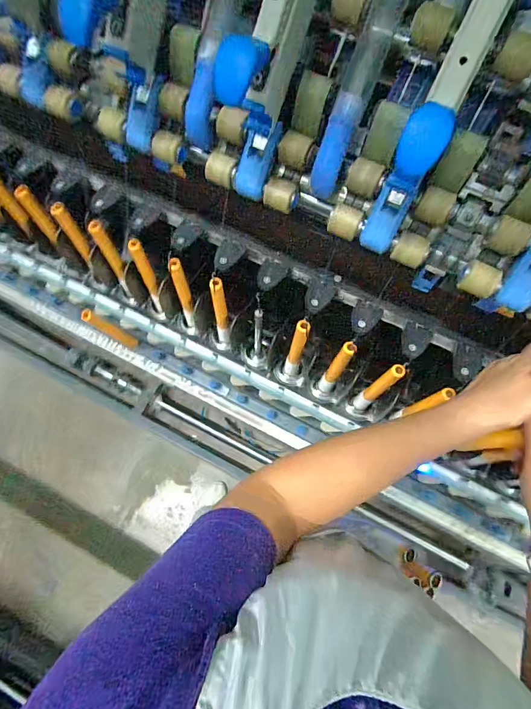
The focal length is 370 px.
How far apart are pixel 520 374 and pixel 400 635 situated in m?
0.249

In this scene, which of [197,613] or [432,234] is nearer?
[197,613]

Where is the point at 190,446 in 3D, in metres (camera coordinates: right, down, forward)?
(-0.281, 0.344, 1.370)

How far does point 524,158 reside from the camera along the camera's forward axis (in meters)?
0.319

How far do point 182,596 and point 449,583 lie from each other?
1.221 metres

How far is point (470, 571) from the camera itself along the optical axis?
1107mm

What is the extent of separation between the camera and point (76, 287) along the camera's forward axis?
740 millimetres

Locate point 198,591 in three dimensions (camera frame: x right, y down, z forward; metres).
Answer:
(-0.047, 0.165, 0.255)

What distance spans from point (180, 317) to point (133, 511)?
2.830 ft

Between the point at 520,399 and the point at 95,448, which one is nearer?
the point at 520,399

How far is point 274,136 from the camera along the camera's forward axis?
0.352m

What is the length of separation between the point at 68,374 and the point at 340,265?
1.239 meters

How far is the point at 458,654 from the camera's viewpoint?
9.95 inches

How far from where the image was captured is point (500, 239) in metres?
0.327

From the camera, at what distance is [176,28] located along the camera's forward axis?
0.347 m

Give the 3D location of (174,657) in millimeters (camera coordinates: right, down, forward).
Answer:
(-55, 184, 222)

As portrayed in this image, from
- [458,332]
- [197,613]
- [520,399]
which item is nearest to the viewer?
[197,613]

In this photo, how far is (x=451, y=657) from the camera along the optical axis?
0.809ft

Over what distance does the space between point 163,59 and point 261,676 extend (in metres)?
0.493

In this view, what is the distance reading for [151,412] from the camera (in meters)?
1.338

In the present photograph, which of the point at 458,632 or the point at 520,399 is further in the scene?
the point at 520,399

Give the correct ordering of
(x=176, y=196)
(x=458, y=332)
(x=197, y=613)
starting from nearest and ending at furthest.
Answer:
1. (x=197, y=613)
2. (x=458, y=332)
3. (x=176, y=196)

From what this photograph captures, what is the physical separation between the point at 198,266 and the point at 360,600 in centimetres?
48.3
